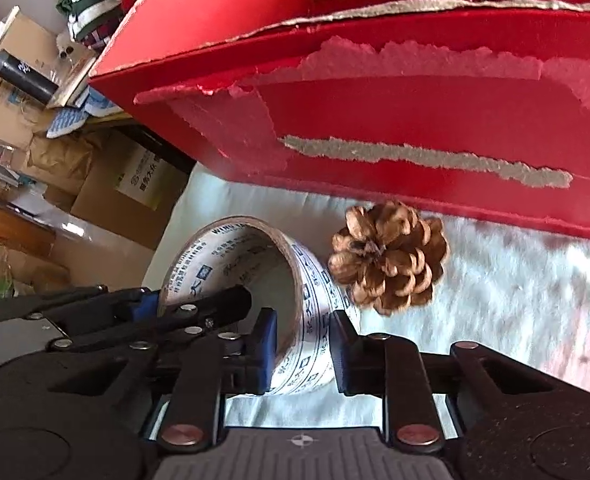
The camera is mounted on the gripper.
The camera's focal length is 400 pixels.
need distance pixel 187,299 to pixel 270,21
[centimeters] 22.4 cm
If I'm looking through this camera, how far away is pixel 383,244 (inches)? 6.5 in
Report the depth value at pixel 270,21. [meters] 0.284 m
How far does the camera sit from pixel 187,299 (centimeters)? 19.2 cm
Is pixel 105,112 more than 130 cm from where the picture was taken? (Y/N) N
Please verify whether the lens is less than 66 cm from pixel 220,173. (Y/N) Y
